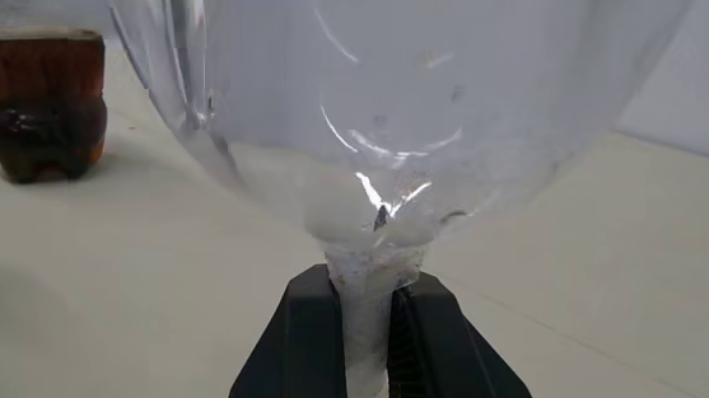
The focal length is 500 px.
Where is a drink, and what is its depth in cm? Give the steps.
Pixel: (33, 90)
Edges: (26, 38), (32, 180)
Span in the image = sqrt((32 - 26)^2 + (180 - 38)^2) = 142 px
Actual span: about 8.4 cm
Distance = focal length * actual span / span in the image = 500 * 8.4 / 142 = 29.6 cm
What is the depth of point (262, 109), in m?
0.075
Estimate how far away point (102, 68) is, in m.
0.306
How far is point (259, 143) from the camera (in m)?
0.076
